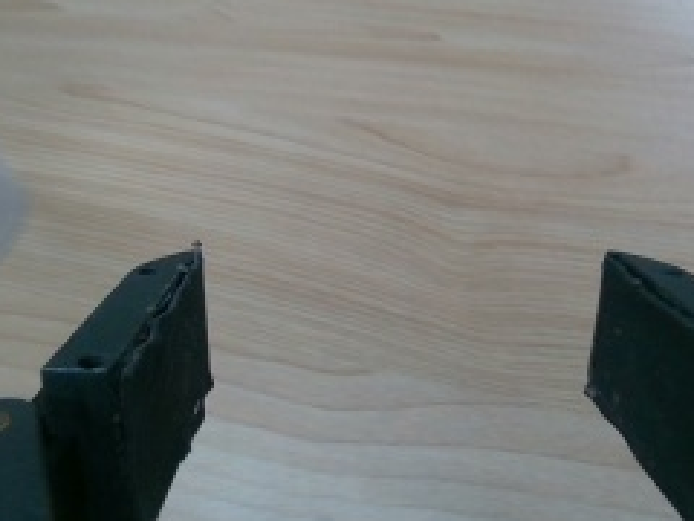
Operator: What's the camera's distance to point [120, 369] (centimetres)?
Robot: 6.9 cm
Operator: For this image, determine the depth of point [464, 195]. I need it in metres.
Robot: 0.206 m
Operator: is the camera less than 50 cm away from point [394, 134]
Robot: yes
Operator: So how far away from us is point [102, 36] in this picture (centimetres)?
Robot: 27.4 cm
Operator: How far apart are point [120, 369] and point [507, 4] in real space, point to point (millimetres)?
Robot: 254 mm
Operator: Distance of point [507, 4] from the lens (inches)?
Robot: 10.6 in
